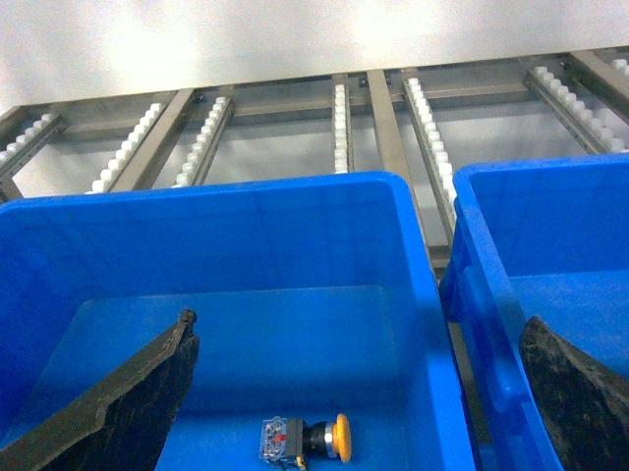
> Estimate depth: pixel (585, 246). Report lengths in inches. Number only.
17.4
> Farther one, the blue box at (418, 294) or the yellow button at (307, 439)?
yellow button
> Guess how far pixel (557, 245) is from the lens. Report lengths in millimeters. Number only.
442
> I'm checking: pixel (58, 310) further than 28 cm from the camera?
yes
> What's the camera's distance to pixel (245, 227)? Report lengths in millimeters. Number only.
425
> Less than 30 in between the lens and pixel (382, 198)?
yes
